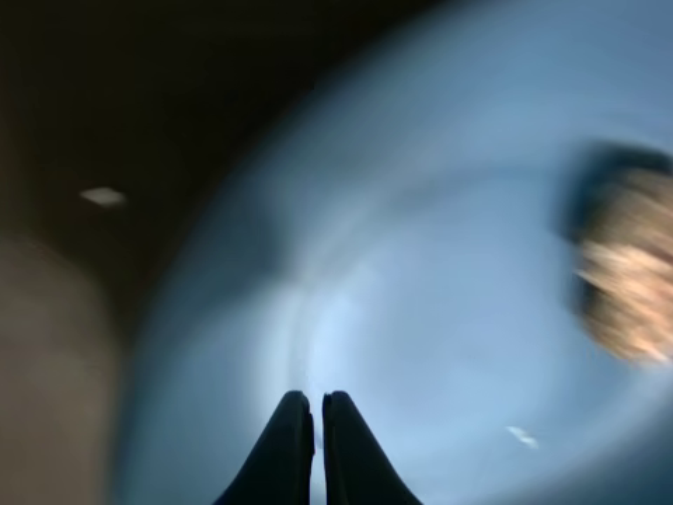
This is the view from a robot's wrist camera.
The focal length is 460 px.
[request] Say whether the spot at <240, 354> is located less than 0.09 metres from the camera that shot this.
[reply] No.
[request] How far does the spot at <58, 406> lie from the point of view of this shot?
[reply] 0.121 metres.
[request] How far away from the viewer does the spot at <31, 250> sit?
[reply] 0.105 metres.
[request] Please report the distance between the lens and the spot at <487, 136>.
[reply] 0.121 metres.
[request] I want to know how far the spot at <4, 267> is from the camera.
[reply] 0.104 metres.
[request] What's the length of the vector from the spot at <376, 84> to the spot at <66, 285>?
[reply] 0.090 metres.
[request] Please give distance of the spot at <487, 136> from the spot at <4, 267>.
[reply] 0.124 metres.
